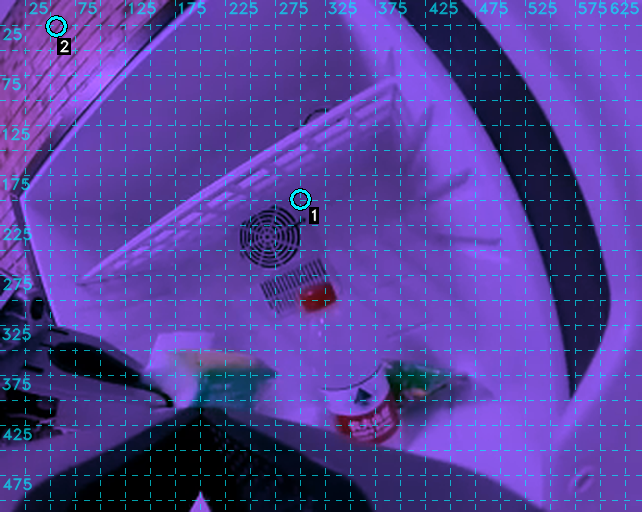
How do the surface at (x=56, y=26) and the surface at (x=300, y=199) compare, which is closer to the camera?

surface at (x=300, y=199)

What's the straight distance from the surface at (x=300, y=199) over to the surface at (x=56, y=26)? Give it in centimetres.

100.1

